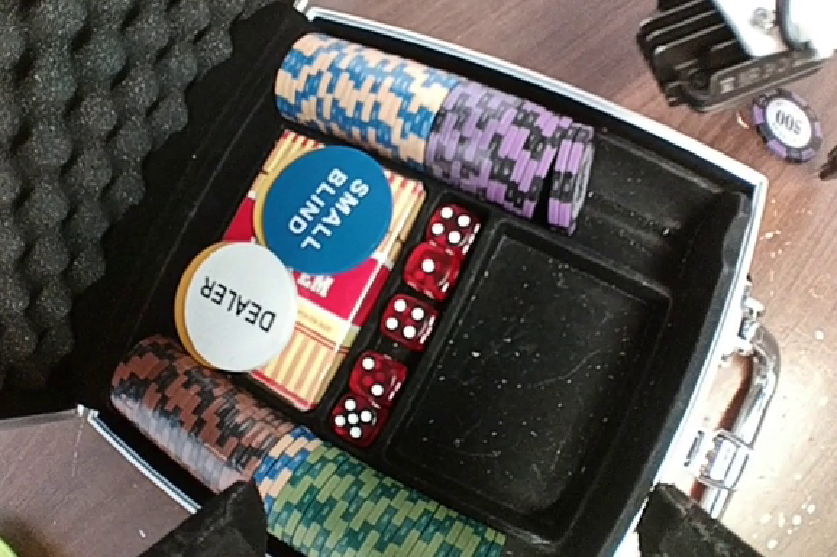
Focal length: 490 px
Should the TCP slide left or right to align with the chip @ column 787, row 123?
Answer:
right
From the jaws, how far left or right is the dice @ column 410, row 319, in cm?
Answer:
left: 1.5
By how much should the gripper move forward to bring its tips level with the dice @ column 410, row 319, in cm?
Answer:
8.2
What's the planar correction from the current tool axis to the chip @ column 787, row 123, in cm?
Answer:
right: 16.0, then up: 7.1
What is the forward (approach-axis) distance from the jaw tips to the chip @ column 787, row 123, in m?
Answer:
0.138
